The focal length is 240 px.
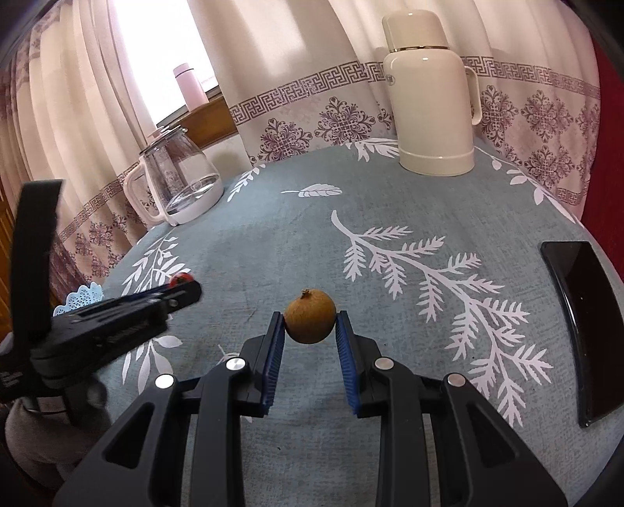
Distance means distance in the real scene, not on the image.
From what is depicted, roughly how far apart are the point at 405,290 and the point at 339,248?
83 mm

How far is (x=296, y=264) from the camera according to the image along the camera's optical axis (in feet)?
0.79

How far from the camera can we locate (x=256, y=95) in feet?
1.51

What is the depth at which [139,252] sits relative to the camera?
0.41m

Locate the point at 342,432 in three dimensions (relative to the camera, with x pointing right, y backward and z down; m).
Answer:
(0.019, -0.113, 0.103)

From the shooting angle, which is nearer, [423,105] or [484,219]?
[484,219]

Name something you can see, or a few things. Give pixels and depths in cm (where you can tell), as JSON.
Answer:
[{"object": "pink bottle", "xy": [190, 88], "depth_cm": 49.2}, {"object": "black tray", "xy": [581, 324]}, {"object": "round brown fruit", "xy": [310, 316], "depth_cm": 11.3}, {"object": "tomato", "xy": [182, 278], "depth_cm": 18.1}]

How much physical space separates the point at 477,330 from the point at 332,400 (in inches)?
4.24

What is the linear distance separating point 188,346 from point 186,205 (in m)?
0.34

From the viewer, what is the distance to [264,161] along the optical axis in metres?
0.55

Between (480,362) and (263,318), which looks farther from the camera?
(263,318)

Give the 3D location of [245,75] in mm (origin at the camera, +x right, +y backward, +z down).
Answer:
(-150, -422, -420)

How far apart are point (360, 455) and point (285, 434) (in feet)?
0.16

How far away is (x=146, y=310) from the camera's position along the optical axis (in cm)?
10.3

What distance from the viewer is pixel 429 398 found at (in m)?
0.06

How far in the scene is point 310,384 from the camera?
14.4 centimetres

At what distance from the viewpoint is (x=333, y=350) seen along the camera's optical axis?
15.9 cm
